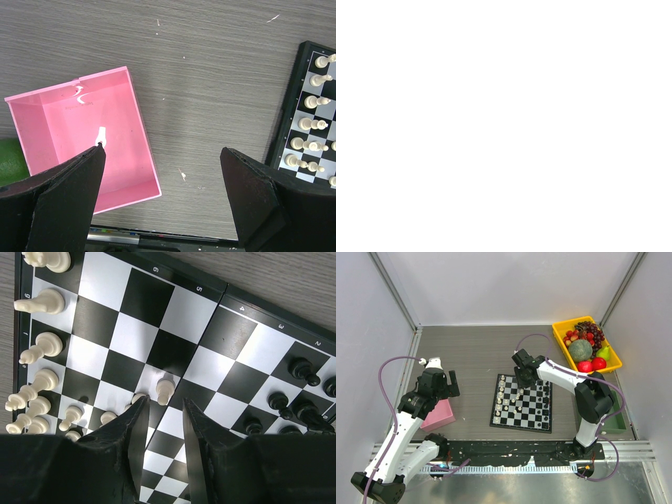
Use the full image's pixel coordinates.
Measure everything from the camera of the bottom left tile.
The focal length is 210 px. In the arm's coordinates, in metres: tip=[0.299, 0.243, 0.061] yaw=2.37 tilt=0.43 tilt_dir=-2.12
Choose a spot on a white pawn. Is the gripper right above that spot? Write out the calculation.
White pawn: pixel (165, 389)
Spot straight below the gripper: (168, 384)
Offset right in the image ≈ -0.003 m
Offset up in the image ≈ -0.004 m
Image right, in the arm's axes = (cos(yaw), sin(yaw)) = (cos(2.37), sin(2.37)) = (-0.717, 0.697)
Image up, in the arm's axes = (-sin(yaw), cos(yaw)) = (-0.697, -0.717)
Move = offset right * image right + offset up * image up = -0.003 * (-0.717, 0.697) + (-0.004) * (-0.697, -0.717) = (0.005, 0.001) m
New position = tip + move = (0.299, 0.243) + (0.005, 0.001) = (0.304, 0.244) m
Length of the move = sqrt(0.005^2 + 0.001^2) = 0.005 m
Lined up (within 0.02 m)? 0.005 < 0.02, so yes
